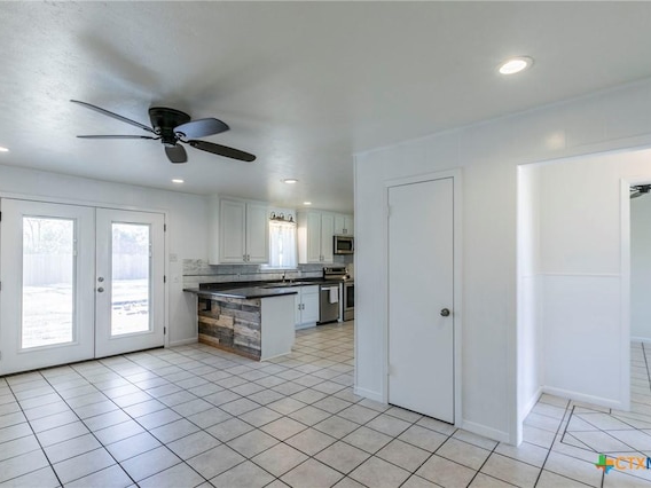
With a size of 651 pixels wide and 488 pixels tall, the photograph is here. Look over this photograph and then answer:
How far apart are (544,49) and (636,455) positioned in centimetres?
274

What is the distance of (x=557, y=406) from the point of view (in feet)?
10.6

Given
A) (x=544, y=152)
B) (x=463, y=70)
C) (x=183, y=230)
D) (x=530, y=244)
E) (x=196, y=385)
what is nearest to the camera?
(x=463, y=70)

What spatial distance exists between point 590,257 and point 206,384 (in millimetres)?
4121

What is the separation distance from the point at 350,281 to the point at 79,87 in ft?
20.6

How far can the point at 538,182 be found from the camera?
11.5 feet

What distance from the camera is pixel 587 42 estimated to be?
1.70m

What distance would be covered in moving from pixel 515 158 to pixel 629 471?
2.20 metres

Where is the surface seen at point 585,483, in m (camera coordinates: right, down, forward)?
(1.58, 1.46, 2.11)

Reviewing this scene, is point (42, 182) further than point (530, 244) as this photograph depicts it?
Yes

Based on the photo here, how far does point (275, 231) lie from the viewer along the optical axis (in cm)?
722

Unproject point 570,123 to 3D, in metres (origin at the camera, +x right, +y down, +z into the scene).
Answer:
(1.65, -0.82, 2.35)

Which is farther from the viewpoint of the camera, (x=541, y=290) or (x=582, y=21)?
(x=541, y=290)

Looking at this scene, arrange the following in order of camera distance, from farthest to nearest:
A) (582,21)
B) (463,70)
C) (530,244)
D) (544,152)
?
(530,244) → (544,152) → (463,70) → (582,21)

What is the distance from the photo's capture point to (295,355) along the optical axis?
502 cm

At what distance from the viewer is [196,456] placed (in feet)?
8.02

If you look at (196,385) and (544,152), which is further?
(196,385)

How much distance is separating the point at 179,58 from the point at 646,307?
7.26m

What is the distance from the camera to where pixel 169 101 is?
2350mm

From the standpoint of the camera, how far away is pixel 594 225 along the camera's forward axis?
3.29 metres

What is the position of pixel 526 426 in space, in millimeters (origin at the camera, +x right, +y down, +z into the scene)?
(1645, 1495, 2847)

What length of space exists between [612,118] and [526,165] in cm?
54

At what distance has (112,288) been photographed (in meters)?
4.92
